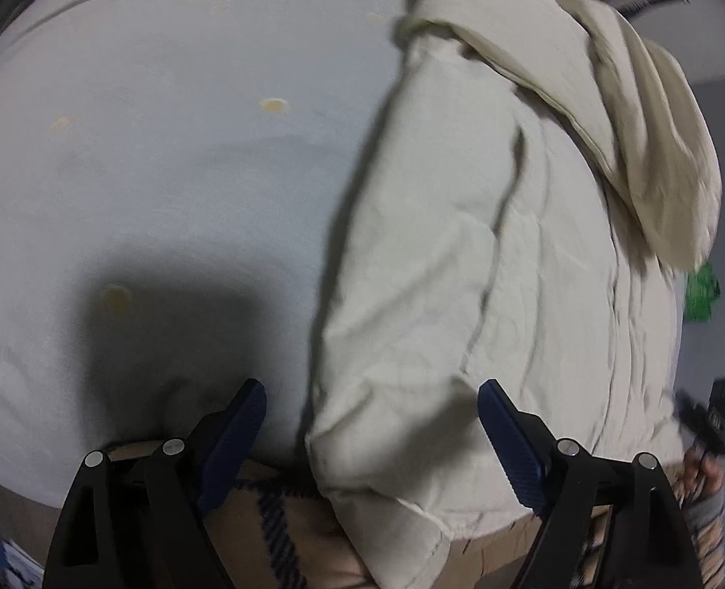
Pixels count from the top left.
<question>How far into the scene is the pale blue bed sheet at pixel column 162, row 166, counting from the camera?
A. 22.4 cm
B. 10.2 cm</question>
<answer>B.</answer>
<question>How far into the scene is the large cream puffer jacket at pixel column 480, row 256, counting from the camera?
A. 21.9 cm
B. 12.1 cm</question>
<answer>B.</answer>
<question>How far into the scene is the surface at column 326, row 126, counting from the camera?
A. 13.0 cm
B. 8.0 cm</question>
<answer>A.</answer>
<question>How far into the scene is the surface at column 262, row 75, counting from the camera?
A. 5.6 cm
B. 24.5 cm
C. 51.1 cm
D. 11.7 cm</question>
<answer>D.</answer>
